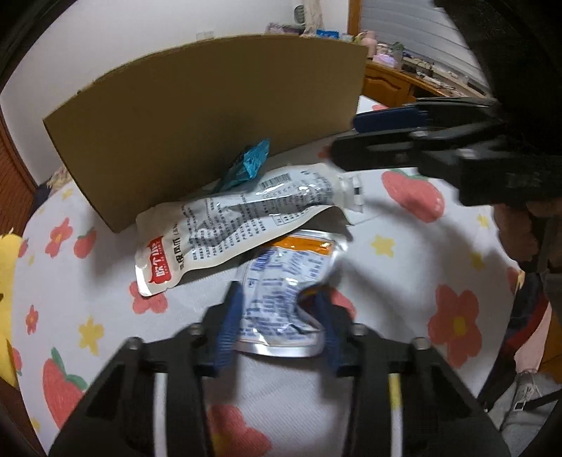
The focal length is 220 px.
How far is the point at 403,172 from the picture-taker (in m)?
0.207

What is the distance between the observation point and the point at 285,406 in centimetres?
8.9

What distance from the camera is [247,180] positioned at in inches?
6.43

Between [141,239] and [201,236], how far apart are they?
0.198 feet

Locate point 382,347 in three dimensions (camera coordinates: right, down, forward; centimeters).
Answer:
(3.8, 4.2, 6.5)

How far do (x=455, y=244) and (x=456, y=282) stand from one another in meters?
0.042

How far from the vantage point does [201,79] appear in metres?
0.111

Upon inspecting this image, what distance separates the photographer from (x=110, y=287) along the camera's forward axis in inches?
4.89

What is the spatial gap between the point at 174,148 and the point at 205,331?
0.130 meters

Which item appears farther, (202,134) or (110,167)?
(202,134)

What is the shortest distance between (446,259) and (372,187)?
9.7 centimetres

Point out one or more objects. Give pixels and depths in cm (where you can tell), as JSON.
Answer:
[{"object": "small blue wrapper", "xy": [251, 163], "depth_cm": 15.6}, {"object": "orange band", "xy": [304, 244]}, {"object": "long silver pouch", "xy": [239, 218], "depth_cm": 14.4}]

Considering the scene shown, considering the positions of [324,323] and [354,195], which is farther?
[354,195]

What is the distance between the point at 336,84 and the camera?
0.590 feet

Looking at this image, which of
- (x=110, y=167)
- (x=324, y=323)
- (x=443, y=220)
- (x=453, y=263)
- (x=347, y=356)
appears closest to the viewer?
(x=347, y=356)

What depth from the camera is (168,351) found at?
0.212 feet

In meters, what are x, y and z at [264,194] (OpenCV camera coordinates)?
(-0.010, -0.028, 0.154)

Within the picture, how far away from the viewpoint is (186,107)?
121 mm
